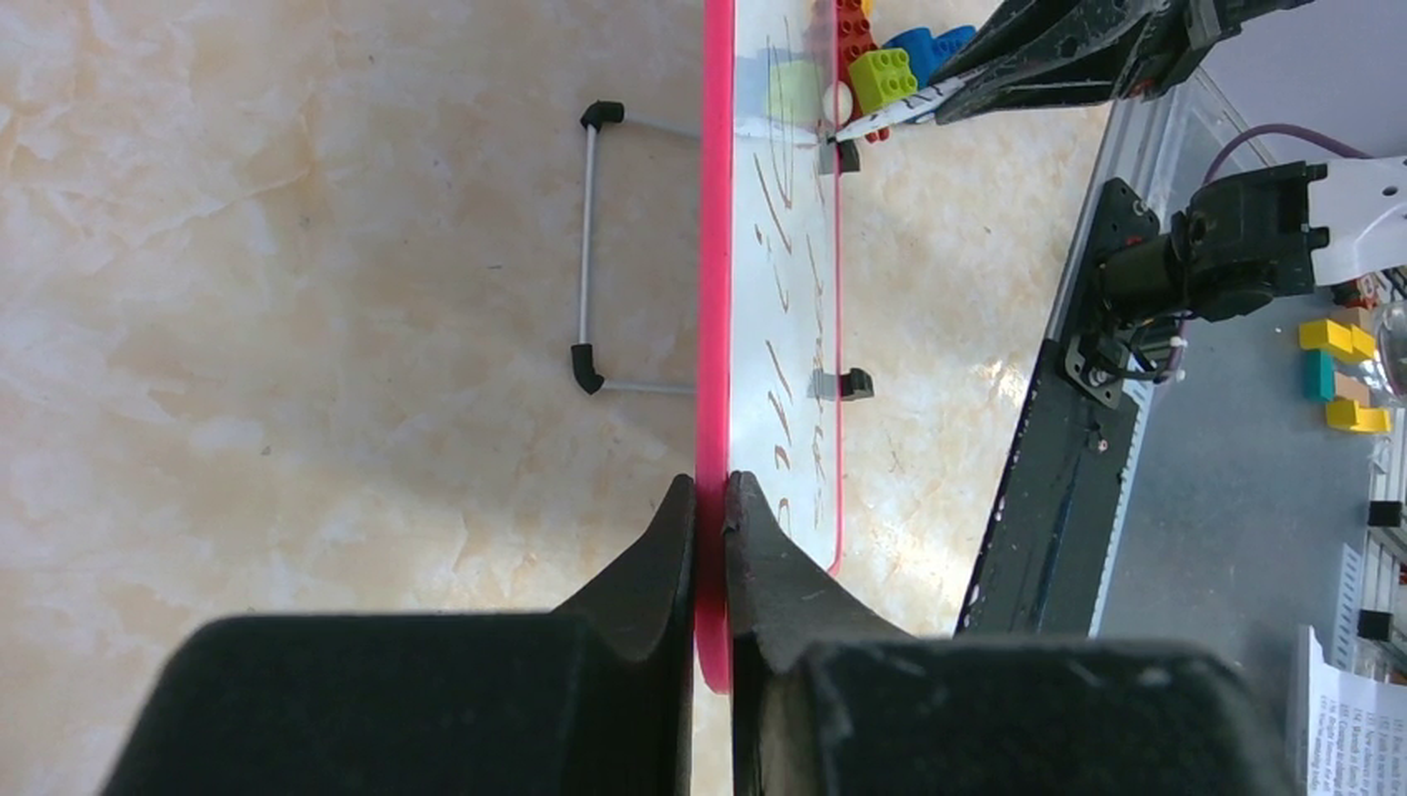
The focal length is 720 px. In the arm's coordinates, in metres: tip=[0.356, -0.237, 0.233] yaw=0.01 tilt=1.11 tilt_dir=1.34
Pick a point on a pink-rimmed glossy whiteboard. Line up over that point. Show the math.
Pink-rimmed glossy whiteboard: at (740, 407)
Where the gripper would land: (512, 513)
Offset right in the picture ≈ 0.004 m
Offset up in the picture ≈ 0.017 m
Picture right, in the arm's axes = (cos(yaw), sin(yaw)) = (cos(0.01), sin(0.01)) = (1.000, 0.010)
Picture up, in the arm's axes = (-sin(yaw), cos(yaw)) = (-0.010, 1.000)
Move = offset right × picture right + offset up × picture up = 0.004 × (1.000, 0.010) + 0.017 × (-0.010, 1.000) = (0.004, 0.017) m
Target = tip + move = (0.356, -0.237) + (0.004, 0.017) = (0.360, -0.220) m
Length of the move = √(0.004² + 0.017²) = 0.017 m
Lined up already (within 0.02 m)? 0.017 < 0.02, so yes
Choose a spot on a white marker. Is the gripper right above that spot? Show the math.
White marker: at (921, 103)
Where the gripper would land: (512, 513)
Offset right in the picture ≈ 0.163 m
Offset up in the picture ≈ 0.198 m
Picture right, in the arm's axes = (cos(yaw), sin(yaw)) = (cos(0.01), sin(0.01)) = (1.000, 0.010)
Picture up, in the arm's axes = (-sin(yaw), cos(yaw)) = (-0.010, 1.000)
Move = offset right × picture right + offset up × picture up = 0.163 × (1.000, 0.010) + 0.198 × (-0.010, 1.000) = (0.161, 0.200) m
Target = tip + move = (0.356, -0.237) + (0.161, 0.200) = (0.517, -0.037) m
Length of the move = √(0.161² + 0.200²) = 0.257 m
Lined up (within 0.02 m)? 0.257 ≥ 0.02, so no
